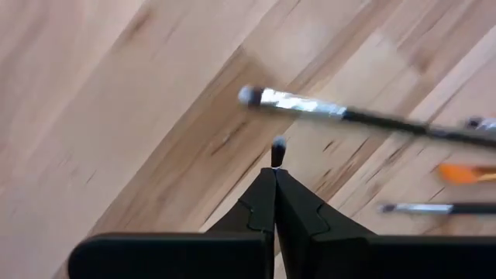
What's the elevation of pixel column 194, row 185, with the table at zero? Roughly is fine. 0.00 metres
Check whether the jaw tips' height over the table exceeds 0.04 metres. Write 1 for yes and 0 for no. 0
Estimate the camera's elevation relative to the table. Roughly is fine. 0.12 metres
